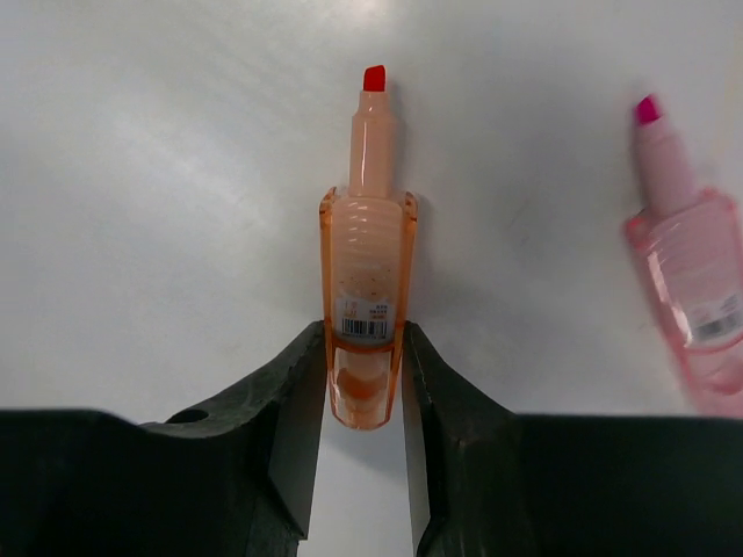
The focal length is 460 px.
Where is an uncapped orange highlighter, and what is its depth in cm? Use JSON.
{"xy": [369, 255], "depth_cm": 12.4}
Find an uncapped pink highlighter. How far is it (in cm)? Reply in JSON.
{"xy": [684, 267], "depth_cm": 12.7}
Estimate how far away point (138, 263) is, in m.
0.149
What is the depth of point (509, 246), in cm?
13.9
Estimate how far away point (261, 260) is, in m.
0.146
